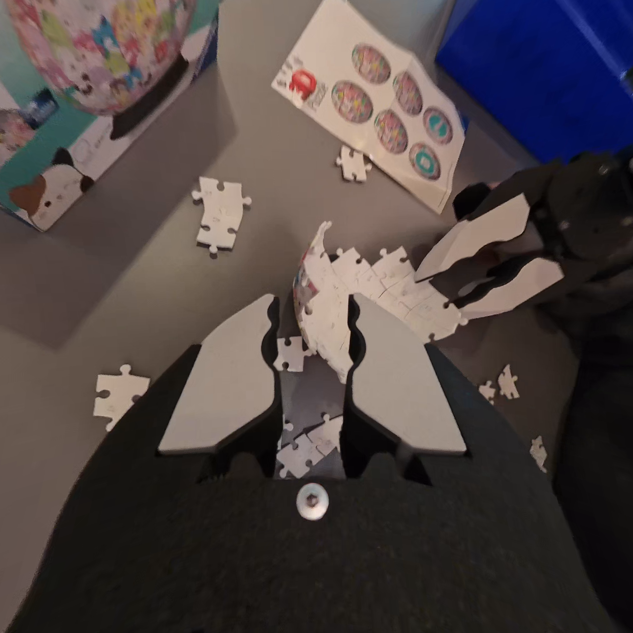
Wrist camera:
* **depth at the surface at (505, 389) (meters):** 0.30
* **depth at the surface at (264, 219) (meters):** 0.22
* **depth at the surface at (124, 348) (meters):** 0.17
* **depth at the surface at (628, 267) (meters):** 0.26
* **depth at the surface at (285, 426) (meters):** 0.21
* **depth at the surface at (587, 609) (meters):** 0.04
